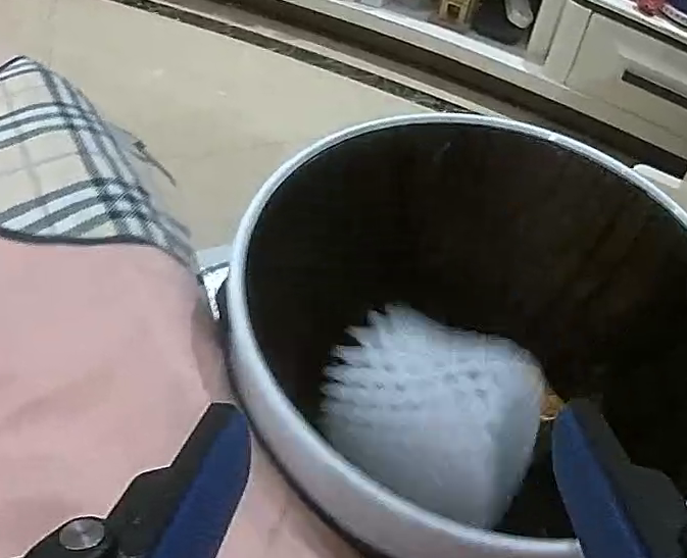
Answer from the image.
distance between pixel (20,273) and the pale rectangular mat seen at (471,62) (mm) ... not in this picture
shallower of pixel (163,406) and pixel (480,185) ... pixel (163,406)
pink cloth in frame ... yes
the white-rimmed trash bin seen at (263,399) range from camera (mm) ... 172
